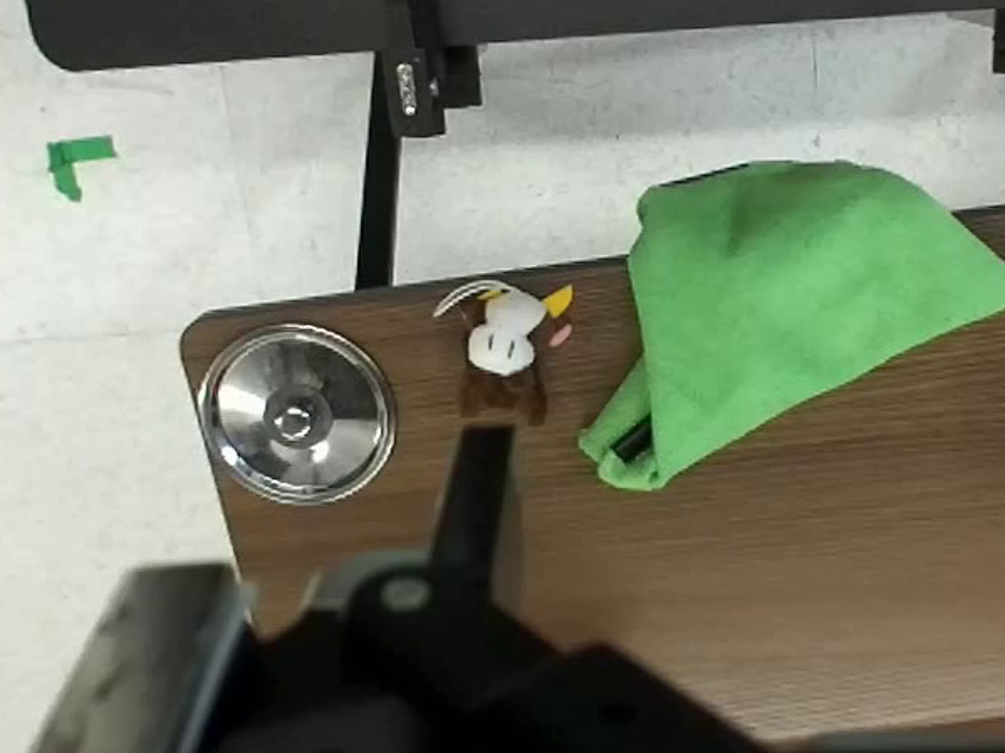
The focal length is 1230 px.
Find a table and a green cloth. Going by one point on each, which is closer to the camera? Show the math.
Table: pixel (849, 597), depth: about 65.0 cm
Green cloth: pixel (782, 287), depth: about 56.8 cm
Depths: 56.8 < 65.0
Closer: green cloth
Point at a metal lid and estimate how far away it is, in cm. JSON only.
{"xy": [297, 415], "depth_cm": 62.8}
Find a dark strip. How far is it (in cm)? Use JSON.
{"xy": [631, 438], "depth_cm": 60.8}
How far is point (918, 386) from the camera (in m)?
0.604
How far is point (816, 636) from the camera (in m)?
0.659
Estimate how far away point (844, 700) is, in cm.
67.3
